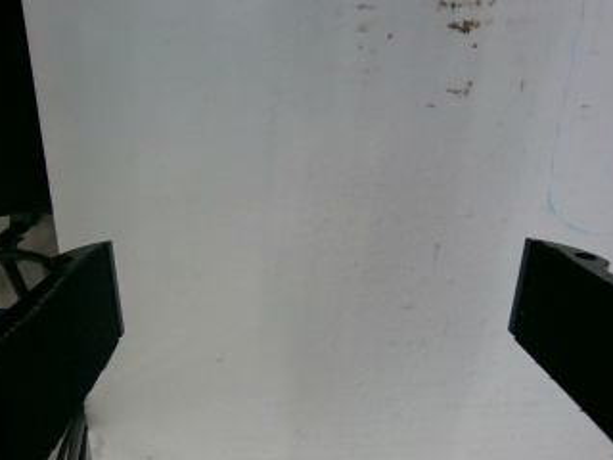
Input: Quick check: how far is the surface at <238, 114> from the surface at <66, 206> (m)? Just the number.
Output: 0.122
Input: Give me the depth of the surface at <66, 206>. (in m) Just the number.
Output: 0.245
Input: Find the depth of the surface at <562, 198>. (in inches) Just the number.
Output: 10.5
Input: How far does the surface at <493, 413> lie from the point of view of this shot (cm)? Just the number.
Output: 30.9
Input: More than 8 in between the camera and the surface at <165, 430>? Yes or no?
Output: Yes.
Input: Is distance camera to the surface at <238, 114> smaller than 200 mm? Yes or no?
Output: No.
